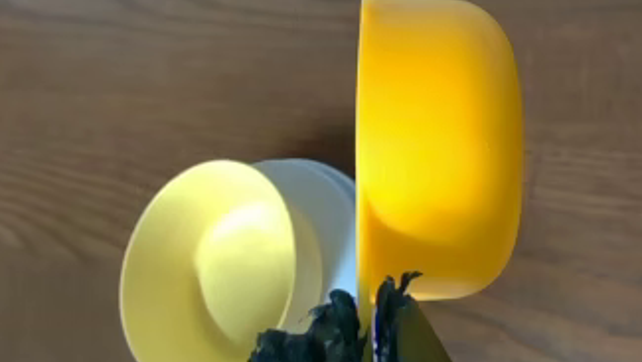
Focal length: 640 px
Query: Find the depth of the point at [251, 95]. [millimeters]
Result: Roughly 472 mm
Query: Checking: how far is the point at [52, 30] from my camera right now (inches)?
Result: Roughly 25.0 in
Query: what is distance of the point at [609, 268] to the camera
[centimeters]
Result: Roughly 31.8 cm
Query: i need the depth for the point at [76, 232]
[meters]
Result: Roughly 0.530 m
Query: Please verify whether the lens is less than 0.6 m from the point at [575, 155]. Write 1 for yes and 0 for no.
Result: 1
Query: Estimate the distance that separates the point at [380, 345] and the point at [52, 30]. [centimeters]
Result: Roughly 64.2 cm
